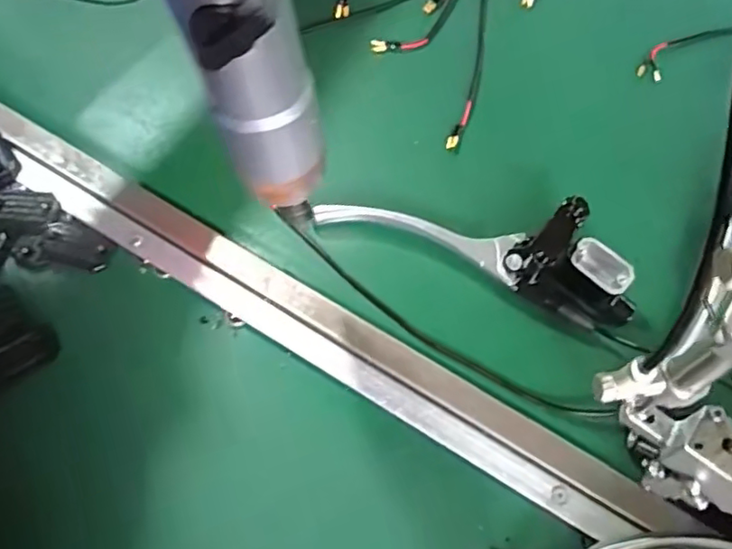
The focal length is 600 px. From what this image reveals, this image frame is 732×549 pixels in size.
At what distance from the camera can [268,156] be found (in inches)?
9.61

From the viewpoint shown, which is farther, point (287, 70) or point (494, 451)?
point (494, 451)

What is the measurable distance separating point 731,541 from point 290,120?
0.317m

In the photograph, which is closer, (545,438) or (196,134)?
(545,438)

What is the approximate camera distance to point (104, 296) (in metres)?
0.391

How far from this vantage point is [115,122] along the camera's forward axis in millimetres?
445

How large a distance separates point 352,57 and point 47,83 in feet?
0.743

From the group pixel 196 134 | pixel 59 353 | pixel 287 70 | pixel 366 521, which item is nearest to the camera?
pixel 287 70

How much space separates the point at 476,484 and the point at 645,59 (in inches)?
14.26

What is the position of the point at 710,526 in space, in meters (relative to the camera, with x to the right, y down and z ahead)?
(0.190, 0.139, 0.316)

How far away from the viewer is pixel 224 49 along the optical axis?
0.603ft

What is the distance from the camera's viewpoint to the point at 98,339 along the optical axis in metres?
0.380

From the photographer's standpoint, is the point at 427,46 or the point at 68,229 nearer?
the point at 68,229

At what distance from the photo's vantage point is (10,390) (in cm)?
36.8

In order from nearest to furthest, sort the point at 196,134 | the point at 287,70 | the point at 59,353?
the point at 287,70, the point at 59,353, the point at 196,134

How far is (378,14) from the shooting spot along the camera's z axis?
0.489 meters

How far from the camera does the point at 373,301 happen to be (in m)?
0.391

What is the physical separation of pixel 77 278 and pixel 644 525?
0.372 meters

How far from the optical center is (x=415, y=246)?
0.393m

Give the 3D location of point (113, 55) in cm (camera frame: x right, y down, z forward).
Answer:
(-18.8, -16.4, 46.4)

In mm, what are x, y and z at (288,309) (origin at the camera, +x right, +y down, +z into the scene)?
(-48, 22, 382)

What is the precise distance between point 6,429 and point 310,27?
13.65 inches

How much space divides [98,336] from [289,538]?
0.168m
